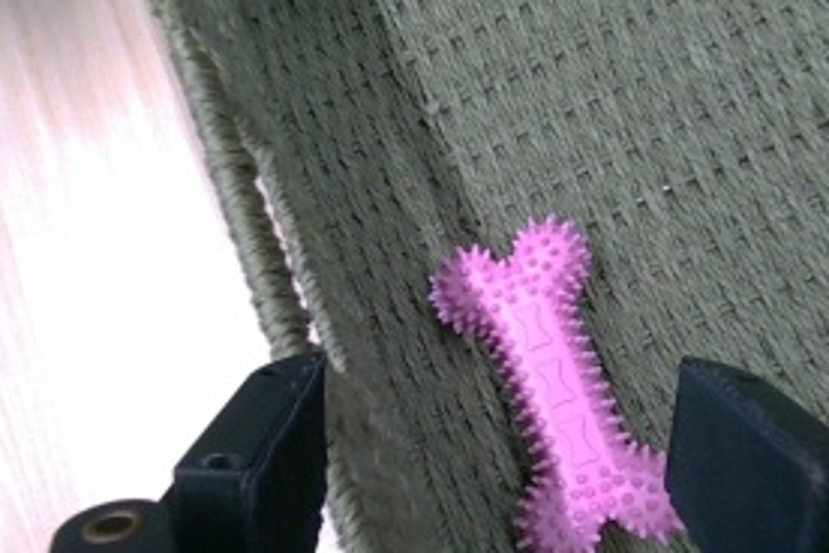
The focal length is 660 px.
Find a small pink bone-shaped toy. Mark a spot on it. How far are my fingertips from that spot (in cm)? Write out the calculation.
Where the fingertips would meet: pixel (486, 389), depth ≈ 11.2 cm
Small pink bone-shaped toy: pixel (557, 395), depth ≈ 21.5 cm
Ahead = object depth − fingertip depth = 21.5 − 11.2 = 10.3 cm
Right of the fingertips ≈ 3.2 cm
Down from the fingertips ≈ 0.8 cm
Straight-line distance = √(ahead² + right² + down²) = √(10.3² + 3.2² + 0.8²) = 10.8 cm
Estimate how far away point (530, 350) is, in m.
0.220
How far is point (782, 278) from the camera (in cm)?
23.9
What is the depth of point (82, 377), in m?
0.283
